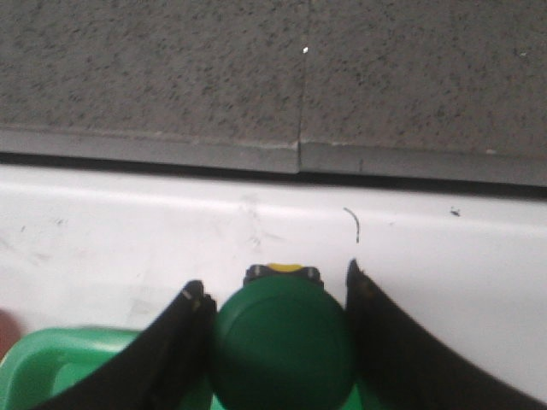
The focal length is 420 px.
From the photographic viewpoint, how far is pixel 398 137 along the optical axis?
8.64 inches

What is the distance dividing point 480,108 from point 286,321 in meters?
0.180

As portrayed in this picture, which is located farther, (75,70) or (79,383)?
(75,70)

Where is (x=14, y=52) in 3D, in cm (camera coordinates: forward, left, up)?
(25.2, 15.2, 8.5)

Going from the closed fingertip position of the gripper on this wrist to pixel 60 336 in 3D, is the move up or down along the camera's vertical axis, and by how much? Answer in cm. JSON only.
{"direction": "down", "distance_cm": 5.5}

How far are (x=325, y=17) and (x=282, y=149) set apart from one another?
8.4cm

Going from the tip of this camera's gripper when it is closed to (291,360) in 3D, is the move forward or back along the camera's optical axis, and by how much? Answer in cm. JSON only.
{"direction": "back", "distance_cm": 2.4}

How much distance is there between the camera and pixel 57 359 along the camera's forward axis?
0.266 m

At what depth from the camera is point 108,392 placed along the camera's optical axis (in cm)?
6.5

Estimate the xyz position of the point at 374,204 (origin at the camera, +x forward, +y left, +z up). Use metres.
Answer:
(0.305, -0.075, -0.007)

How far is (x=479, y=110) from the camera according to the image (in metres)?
0.221

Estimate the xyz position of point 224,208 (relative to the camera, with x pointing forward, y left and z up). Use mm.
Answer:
(312, 35, -10)

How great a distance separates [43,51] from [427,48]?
22.1 centimetres

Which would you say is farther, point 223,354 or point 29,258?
point 29,258

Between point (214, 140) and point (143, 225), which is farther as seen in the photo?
point (143, 225)

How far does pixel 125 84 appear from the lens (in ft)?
0.790

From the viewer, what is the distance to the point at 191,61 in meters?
0.242

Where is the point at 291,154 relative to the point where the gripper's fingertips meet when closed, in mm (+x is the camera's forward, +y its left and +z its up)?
(113, -8, 54)

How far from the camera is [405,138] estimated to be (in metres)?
0.219

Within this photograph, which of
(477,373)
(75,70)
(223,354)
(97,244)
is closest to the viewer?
(477,373)

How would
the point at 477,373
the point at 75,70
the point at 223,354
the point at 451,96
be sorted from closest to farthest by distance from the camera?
the point at 477,373 < the point at 223,354 < the point at 451,96 < the point at 75,70

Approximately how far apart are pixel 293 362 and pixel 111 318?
235 mm

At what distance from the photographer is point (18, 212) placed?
0.323m

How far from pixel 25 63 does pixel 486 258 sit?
31.7cm

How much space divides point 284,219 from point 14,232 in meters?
0.202

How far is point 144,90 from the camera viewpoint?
0.783ft

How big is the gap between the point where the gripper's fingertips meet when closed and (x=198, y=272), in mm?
193
